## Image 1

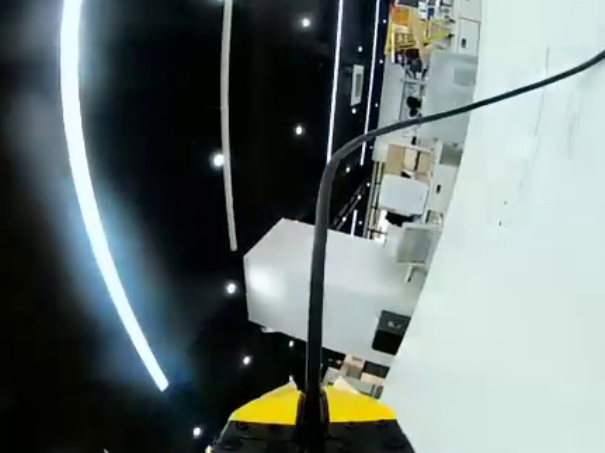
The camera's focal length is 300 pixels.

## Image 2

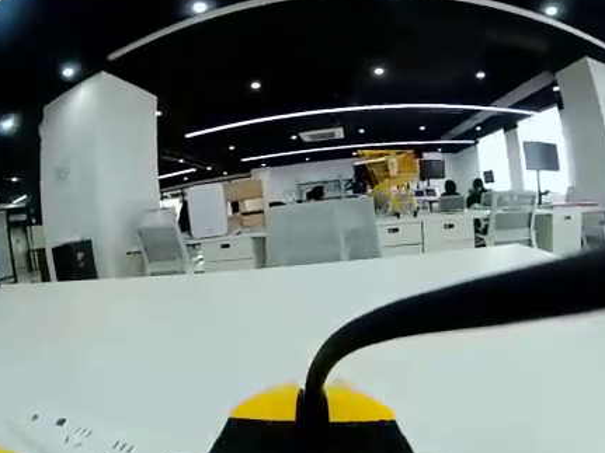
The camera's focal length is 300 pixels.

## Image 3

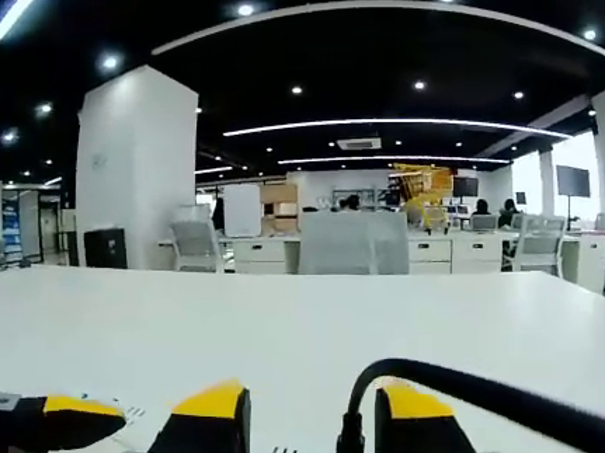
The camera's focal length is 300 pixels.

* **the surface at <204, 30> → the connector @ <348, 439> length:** 2.98 metres
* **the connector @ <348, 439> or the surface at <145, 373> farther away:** the surface at <145, 373>
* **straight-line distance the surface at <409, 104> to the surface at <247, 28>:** 2.94 metres
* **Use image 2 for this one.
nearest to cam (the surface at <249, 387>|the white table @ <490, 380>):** the white table @ <490, 380>
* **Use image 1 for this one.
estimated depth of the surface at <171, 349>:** 2.89 metres
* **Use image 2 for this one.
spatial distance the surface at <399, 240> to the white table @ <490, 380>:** 1.86 metres
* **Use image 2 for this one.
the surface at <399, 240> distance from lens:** 1.94 metres
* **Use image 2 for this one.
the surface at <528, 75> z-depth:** 3.16 metres
